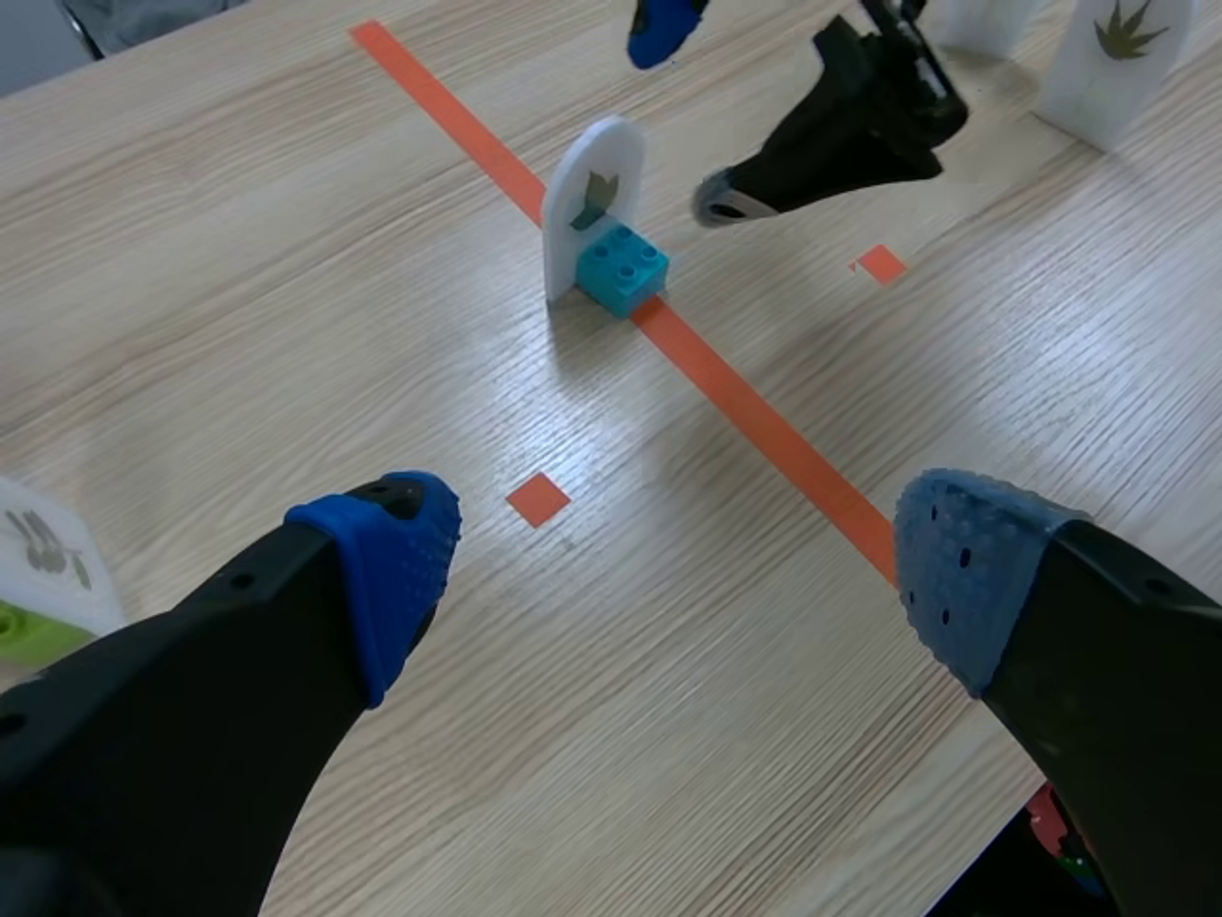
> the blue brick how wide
~3.6 cm.
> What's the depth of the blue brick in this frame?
~34.6 cm.
